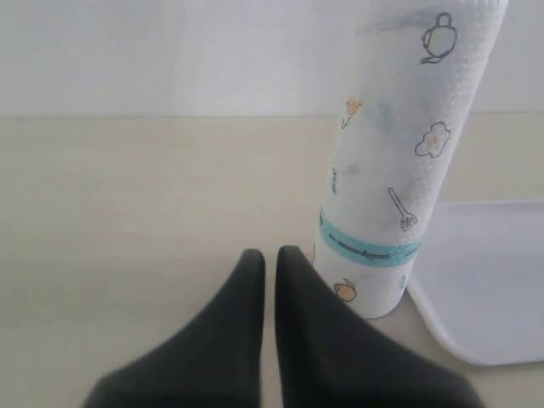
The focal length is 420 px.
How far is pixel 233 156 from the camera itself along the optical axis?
1.879 feet

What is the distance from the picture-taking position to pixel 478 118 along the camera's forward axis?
0.71 meters

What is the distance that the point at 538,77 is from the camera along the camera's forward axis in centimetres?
70.2

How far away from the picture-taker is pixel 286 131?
2.126ft

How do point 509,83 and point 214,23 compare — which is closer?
point 214,23

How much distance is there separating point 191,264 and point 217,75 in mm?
347

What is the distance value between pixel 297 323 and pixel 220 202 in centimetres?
40.5

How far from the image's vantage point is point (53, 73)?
24.12 inches

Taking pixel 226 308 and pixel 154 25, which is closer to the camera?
pixel 226 308

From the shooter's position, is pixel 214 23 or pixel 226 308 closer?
pixel 226 308

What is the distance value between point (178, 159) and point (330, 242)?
304 millimetres

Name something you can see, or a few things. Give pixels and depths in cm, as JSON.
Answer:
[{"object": "roll", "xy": [395, 162], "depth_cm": 26.2}]

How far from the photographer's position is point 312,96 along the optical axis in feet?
2.22

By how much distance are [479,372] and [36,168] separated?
1.705 feet

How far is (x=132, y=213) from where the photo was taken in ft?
1.49

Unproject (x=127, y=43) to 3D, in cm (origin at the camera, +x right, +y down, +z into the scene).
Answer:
(-20.2, -20.1, 59.9)

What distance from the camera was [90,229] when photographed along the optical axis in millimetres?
428

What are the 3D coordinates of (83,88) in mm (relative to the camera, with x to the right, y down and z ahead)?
(-279, -144, 631)
